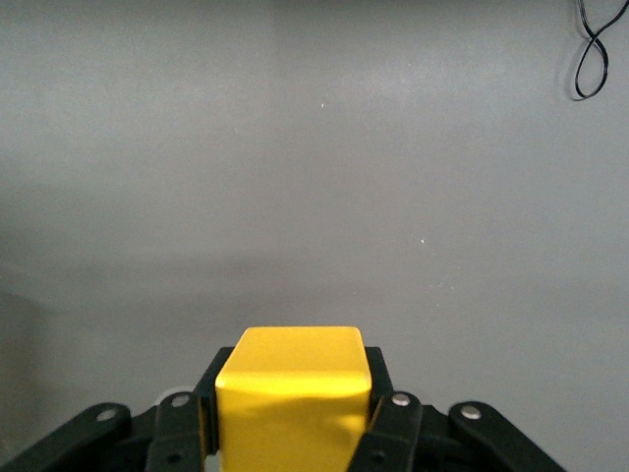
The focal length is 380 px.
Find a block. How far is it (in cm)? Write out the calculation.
Position in the image: (293, 397)
Edge pixels: (216, 399), (371, 399)
Apparent size = 371 - 216 = 155 px
True size ≈ 4.7 cm
Depth = focal length × true size / apparent size = 380 × 4.7 / 155 = 11.5 cm
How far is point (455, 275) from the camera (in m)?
0.555
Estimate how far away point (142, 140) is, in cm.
52.5
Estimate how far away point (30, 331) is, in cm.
60.0
